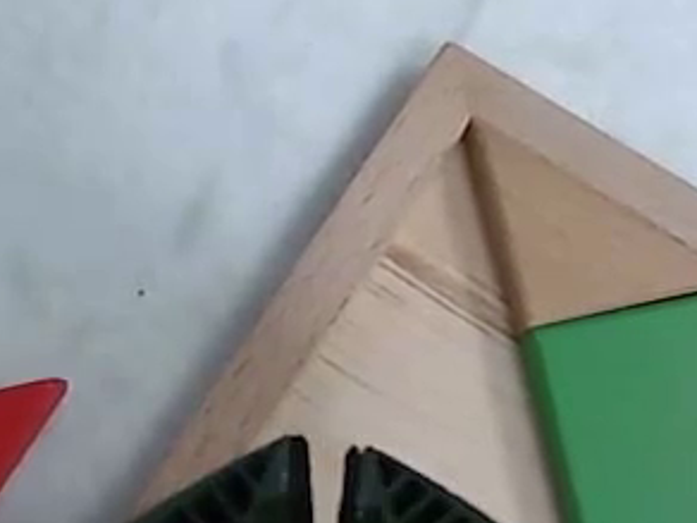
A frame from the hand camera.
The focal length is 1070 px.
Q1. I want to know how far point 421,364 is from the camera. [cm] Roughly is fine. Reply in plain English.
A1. Somewhere near 16 centimetres.

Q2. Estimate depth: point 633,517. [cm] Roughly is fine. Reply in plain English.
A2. Somewhere near 15 centimetres.

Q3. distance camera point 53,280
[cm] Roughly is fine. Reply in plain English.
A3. I'd estimate 17 centimetres.

